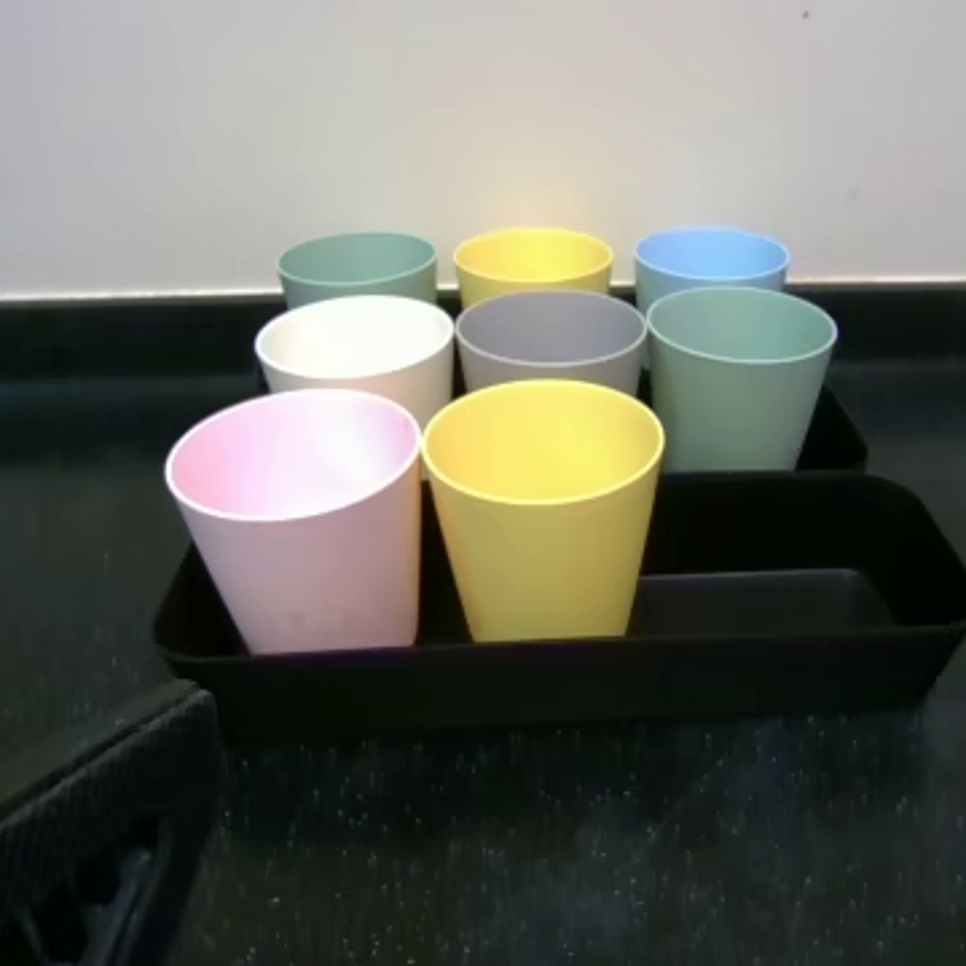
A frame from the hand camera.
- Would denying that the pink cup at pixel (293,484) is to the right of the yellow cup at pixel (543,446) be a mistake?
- No
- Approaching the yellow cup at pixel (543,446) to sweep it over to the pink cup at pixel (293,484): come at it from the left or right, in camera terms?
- Right
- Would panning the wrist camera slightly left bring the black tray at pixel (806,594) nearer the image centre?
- No
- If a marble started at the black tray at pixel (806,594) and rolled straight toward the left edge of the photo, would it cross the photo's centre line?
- Yes
